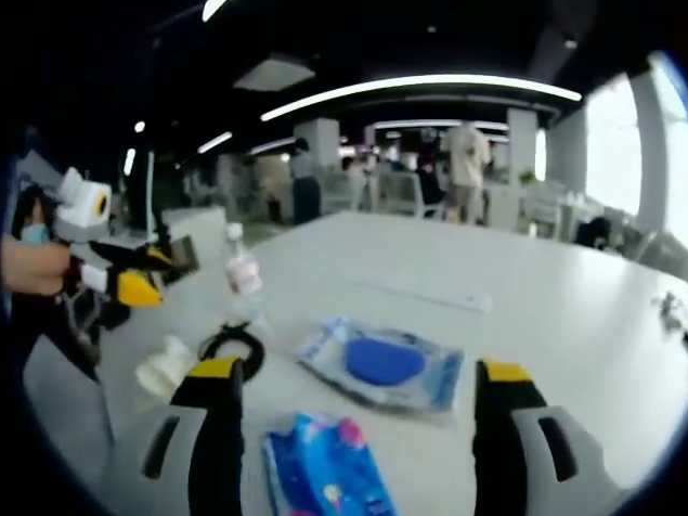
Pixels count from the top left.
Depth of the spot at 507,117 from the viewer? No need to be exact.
Depth: 3.4 m.
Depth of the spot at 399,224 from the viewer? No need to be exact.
Depth: 0.9 m.
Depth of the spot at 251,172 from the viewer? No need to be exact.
Depth: 5.0 m.
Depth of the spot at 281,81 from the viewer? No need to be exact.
Depth: 2.6 m.
